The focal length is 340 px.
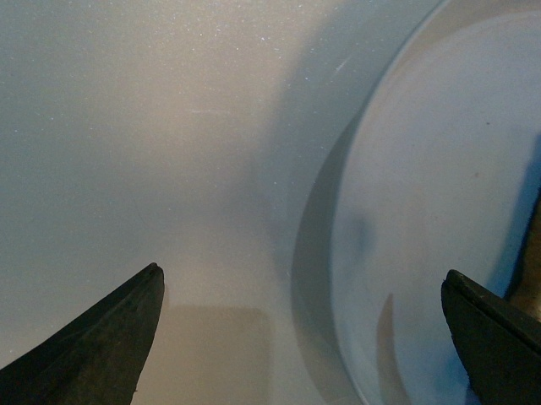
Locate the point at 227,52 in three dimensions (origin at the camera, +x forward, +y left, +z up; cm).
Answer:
(11.3, 1.4, 5.2)

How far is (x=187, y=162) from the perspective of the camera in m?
0.12

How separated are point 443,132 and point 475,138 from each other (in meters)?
0.01

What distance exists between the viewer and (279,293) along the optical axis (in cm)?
12.7

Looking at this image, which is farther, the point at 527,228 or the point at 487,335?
the point at 527,228

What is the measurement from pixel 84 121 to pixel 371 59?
0.330ft

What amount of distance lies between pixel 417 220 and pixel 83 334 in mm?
113

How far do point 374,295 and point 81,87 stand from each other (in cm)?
12.5

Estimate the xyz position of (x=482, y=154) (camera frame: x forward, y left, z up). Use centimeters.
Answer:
(13.1, -8.3, 2.1)

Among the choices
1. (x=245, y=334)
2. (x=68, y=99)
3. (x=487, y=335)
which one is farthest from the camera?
(x=245, y=334)

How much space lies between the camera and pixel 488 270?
13.7cm

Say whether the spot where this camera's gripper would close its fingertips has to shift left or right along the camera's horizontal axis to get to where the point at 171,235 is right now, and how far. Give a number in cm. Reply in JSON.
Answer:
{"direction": "left", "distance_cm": 4.3}

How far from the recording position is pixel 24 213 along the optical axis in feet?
0.36

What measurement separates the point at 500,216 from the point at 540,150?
32 millimetres

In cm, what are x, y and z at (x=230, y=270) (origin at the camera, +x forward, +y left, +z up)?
(12.3, 1.4, -2.3)

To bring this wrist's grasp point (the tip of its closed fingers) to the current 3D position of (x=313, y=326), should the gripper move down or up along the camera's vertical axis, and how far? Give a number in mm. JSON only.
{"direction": "down", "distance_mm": 25}

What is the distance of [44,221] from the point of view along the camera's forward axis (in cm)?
11.0

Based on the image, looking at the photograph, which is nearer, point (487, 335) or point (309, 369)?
point (487, 335)

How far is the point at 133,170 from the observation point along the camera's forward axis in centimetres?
11.3

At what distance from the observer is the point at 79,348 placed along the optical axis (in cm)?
6.5

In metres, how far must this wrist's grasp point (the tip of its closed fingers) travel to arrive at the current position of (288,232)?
0.03

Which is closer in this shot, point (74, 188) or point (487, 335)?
point (487, 335)

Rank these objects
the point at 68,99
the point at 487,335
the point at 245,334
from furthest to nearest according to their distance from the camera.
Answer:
the point at 245,334
the point at 68,99
the point at 487,335

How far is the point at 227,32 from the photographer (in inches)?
4.41

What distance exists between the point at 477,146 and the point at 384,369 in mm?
95

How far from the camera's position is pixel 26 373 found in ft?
0.20

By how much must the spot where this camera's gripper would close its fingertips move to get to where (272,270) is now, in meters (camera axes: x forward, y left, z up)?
(0.024, 0.008, -0.002)
